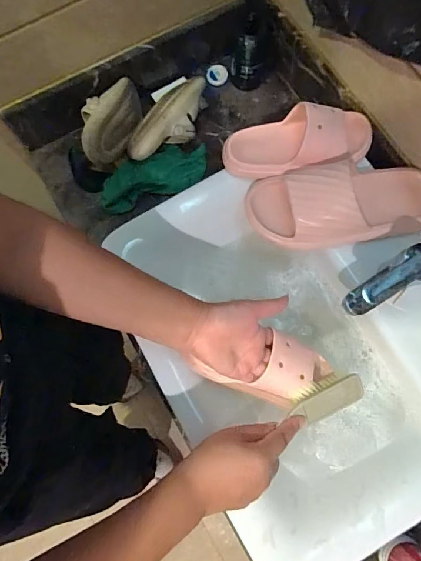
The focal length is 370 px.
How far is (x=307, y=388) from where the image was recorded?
0.473 metres

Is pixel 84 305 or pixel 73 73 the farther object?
pixel 73 73

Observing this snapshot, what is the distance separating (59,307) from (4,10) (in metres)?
0.413

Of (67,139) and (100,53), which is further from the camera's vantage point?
(67,139)

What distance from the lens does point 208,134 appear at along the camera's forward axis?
709mm

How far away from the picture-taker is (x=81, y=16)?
544 mm

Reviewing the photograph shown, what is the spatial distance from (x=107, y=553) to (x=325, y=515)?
1.003 ft

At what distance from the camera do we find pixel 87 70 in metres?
0.623

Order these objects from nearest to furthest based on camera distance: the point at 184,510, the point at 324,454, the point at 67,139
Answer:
the point at 184,510
the point at 324,454
the point at 67,139

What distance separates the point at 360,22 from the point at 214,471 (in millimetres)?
541

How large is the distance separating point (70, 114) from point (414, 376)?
71.1 centimetres

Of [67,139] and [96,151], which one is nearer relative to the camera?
[96,151]

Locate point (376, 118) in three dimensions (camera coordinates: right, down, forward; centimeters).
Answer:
(26.1, -25.4, 58.7)

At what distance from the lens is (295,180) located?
511 mm

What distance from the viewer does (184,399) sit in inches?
20.16

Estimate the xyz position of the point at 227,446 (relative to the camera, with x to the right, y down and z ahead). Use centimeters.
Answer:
(1.8, 17.5, 39.5)

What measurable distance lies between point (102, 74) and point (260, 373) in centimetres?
55.9

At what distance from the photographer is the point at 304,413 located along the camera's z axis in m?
0.462

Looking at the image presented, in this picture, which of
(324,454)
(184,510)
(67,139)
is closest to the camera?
(184,510)

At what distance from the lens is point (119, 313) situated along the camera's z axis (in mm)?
400

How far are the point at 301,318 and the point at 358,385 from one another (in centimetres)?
13.6

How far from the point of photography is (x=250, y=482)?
38.8 cm

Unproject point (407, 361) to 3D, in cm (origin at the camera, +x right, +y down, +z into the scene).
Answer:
(28.7, 11.9, 54.4)
